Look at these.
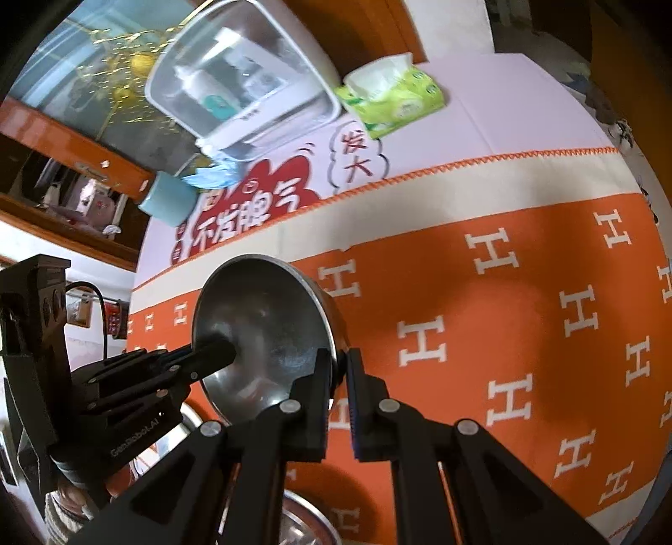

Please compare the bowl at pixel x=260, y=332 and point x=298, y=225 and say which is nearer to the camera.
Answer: bowl at pixel x=260, y=332
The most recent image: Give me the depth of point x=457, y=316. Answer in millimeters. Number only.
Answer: 228
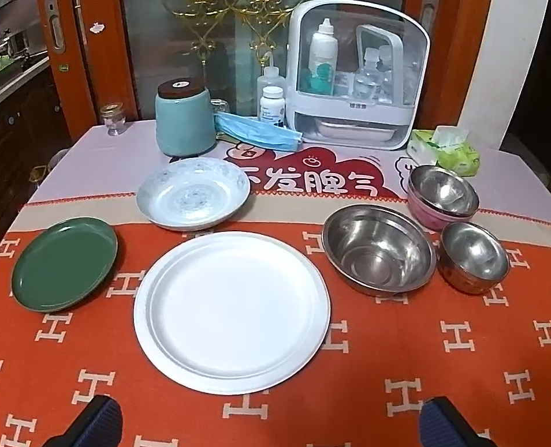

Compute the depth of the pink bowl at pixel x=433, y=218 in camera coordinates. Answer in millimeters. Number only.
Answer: 501
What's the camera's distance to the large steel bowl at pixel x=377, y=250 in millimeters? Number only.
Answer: 490
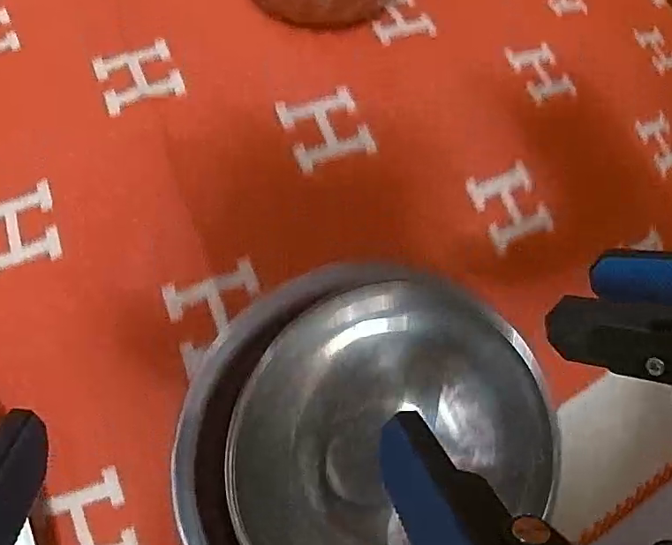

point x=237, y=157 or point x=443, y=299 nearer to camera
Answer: point x=443, y=299
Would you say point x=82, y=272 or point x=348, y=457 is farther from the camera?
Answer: point x=82, y=272
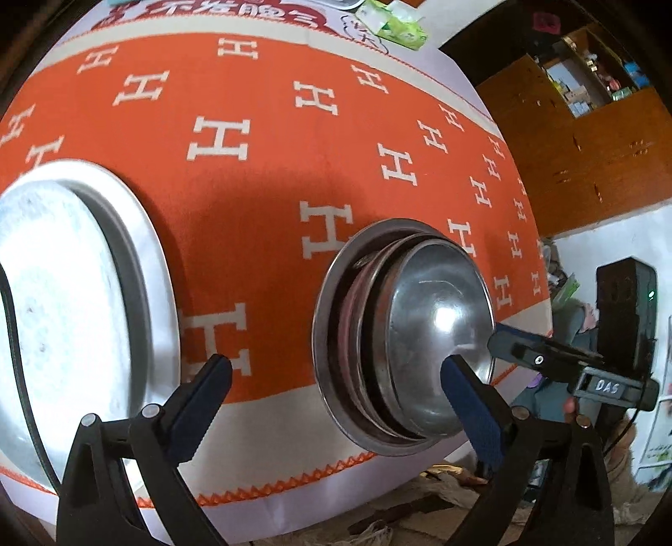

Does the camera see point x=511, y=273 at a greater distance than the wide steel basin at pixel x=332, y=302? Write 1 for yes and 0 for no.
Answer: 1
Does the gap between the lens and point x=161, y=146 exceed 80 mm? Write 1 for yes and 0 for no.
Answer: 1
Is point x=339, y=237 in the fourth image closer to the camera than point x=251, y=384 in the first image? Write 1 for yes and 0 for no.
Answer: 0
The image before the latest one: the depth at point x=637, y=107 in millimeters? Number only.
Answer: 361
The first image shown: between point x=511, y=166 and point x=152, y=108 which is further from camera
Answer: point x=152, y=108
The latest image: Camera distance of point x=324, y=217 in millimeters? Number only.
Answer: 189
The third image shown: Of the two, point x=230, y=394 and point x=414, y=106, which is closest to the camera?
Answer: point x=230, y=394
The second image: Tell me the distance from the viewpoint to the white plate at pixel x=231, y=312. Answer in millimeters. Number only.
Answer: 405
